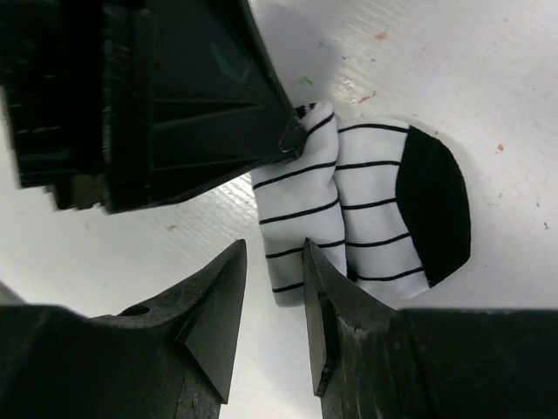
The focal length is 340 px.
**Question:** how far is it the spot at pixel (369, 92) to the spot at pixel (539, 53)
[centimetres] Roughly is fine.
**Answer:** 7 centimeters

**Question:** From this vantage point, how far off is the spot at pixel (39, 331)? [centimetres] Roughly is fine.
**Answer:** 3 centimeters

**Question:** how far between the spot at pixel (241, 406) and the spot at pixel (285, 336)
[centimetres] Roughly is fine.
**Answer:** 5 centimeters

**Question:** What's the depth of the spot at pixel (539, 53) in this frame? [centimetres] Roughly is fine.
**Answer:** 14 centimeters

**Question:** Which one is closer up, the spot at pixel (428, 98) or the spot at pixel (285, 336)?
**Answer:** The spot at pixel (428, 98)

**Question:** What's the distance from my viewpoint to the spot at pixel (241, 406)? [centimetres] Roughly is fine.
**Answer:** 20 centimeters

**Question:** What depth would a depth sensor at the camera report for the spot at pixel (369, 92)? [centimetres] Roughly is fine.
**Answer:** 16 centimeters

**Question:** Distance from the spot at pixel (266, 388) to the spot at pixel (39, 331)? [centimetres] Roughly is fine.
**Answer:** 18 centimeters

